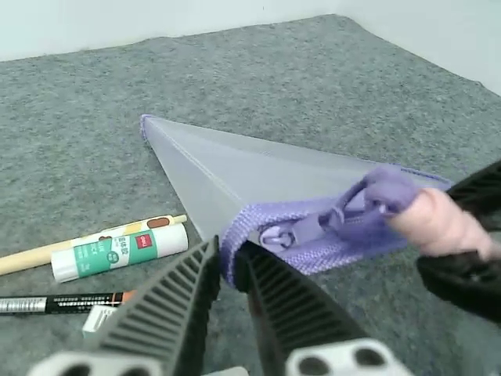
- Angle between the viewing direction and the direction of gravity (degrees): 47
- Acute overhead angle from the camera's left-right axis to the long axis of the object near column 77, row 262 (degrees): 25
